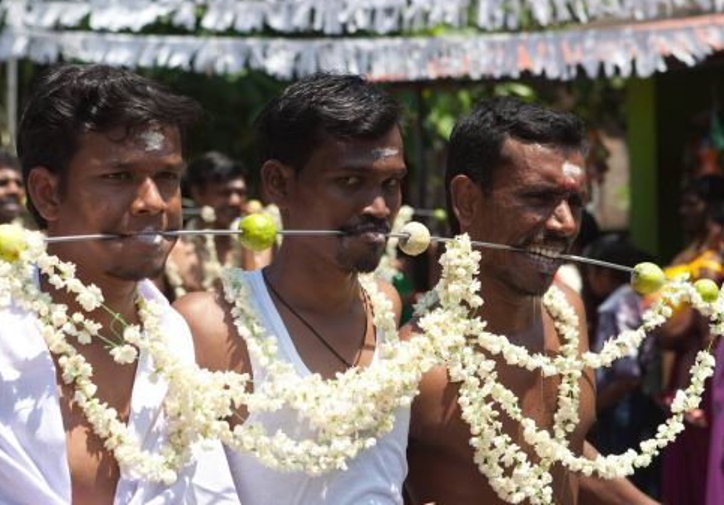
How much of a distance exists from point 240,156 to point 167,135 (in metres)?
8.15

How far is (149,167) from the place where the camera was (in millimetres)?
3326

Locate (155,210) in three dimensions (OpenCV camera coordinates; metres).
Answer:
(-0.44, -0.09, 3.29)

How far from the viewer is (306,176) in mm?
3571

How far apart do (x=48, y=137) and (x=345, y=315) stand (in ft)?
2.68

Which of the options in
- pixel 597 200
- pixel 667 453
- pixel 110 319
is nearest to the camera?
pixel 110 319

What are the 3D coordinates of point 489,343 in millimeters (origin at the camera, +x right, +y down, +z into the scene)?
(306, 220, 3686)

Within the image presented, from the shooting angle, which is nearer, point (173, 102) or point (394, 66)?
point (173, 102)

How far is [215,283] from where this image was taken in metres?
7.44

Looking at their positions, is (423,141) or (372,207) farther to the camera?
(423,141)

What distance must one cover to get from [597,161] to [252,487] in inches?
296

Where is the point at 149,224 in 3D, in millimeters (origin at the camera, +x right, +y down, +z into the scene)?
(-455, -61, 3299)

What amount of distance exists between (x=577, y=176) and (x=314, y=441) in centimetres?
104

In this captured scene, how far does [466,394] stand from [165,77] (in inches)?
317

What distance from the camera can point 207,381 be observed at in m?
3.26

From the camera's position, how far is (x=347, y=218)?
3.50 metres

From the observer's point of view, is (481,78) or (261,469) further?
(481,78)

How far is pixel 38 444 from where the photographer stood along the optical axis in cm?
312

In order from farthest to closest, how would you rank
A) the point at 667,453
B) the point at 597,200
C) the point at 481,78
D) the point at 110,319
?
the point at 597,200 → the point at 481,78 → the point at 667,453 → the point at 110,319

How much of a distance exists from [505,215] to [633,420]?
3625 millimetres

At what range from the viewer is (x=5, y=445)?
10.1 ft

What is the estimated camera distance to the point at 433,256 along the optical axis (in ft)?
25.5

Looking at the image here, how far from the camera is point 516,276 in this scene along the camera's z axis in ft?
12.6
